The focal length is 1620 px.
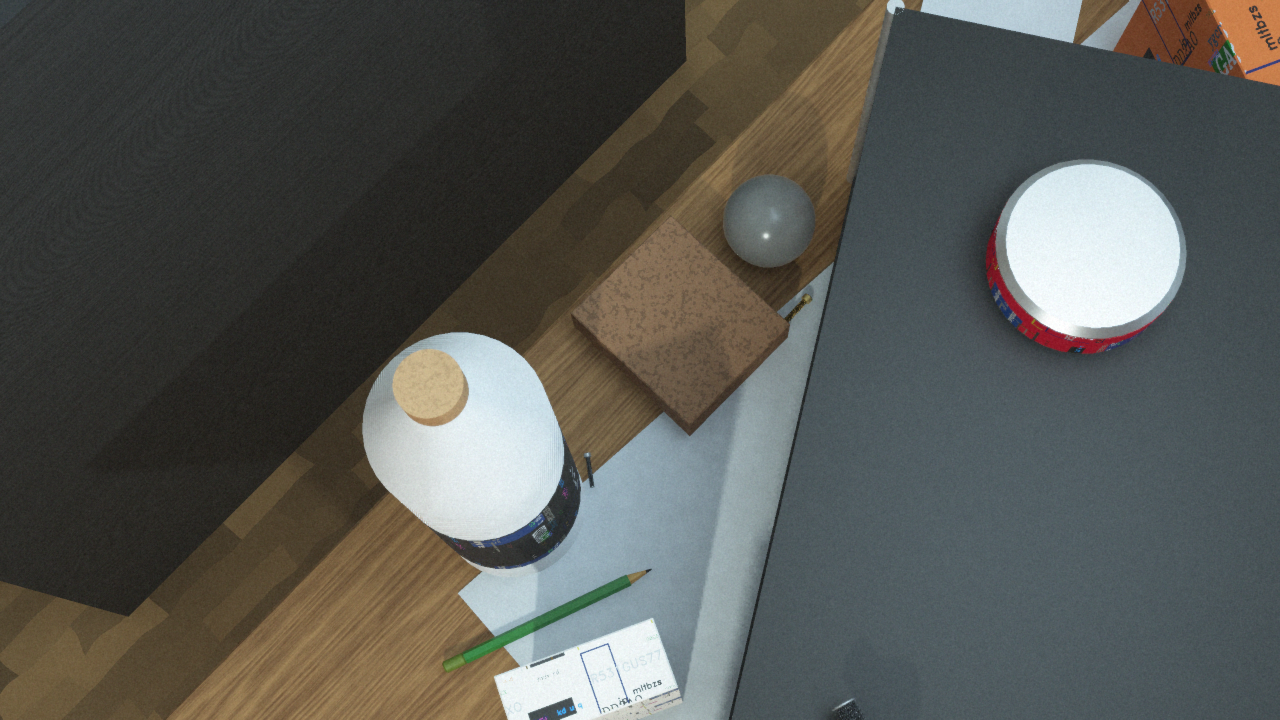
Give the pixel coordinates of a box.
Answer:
(680, 325)

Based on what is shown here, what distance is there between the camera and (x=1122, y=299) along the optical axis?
71.8 centimetres

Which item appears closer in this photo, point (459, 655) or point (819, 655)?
point (819, 655)

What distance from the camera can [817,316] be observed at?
1.00 meters

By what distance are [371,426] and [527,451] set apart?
0.239 feet

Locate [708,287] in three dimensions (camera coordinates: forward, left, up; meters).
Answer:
(0.976, -0.041, 0.044)

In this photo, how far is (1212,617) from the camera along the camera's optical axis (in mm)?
717

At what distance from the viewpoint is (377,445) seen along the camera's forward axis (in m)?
0.74

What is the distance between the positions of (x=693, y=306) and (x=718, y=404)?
6.2 cm

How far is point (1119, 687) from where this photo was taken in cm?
71.1

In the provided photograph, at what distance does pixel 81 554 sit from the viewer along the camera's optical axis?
1.48 meters

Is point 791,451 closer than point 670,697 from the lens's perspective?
No

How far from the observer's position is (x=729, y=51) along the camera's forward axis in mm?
1820

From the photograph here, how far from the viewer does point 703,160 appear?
1789 mm

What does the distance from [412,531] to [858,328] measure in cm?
34.9

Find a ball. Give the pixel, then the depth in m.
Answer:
(769, 221), 0.963 m

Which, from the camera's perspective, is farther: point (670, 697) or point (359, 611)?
point (359, 611)

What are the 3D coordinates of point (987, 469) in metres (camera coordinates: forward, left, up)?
(0.737, -0.158, -0.050)

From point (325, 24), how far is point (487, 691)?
1.614ft
